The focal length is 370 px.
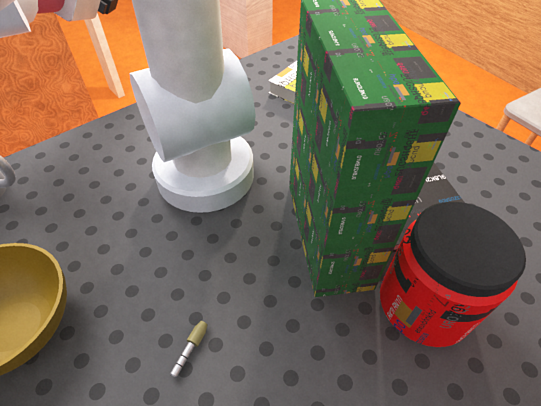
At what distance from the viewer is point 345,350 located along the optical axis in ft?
1.08

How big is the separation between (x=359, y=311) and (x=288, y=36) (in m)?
2.65

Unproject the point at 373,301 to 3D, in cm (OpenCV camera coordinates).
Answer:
(9.9, 9.5, 36.1)

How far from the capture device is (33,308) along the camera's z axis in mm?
350

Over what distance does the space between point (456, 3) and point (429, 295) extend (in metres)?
2.69

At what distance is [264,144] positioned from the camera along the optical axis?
0.51 metres

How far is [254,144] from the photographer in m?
0.51

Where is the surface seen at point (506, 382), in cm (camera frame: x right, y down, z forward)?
(19.8, 15.1, 31.4)

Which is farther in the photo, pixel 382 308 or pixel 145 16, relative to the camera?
pixel 382 308

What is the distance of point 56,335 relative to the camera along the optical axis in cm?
33.8

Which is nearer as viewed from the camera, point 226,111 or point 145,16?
point 145,16

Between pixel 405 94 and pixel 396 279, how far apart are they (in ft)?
0.54

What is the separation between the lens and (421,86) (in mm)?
213

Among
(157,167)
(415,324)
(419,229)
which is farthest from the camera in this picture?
(157,167)

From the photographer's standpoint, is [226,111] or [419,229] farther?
[226,111]

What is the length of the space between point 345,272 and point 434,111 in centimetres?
17.0

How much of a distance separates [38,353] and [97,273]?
0.277 ft

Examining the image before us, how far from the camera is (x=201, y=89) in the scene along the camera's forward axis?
0.34 m

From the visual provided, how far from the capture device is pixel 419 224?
28.6cm

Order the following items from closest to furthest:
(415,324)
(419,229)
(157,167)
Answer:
(419,229) → (415,324) → (157,167)

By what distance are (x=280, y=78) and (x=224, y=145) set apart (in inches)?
8.81

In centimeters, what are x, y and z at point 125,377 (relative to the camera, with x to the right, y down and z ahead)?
(-12.2, 14.7, 31.5)

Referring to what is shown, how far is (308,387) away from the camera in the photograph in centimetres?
31.1
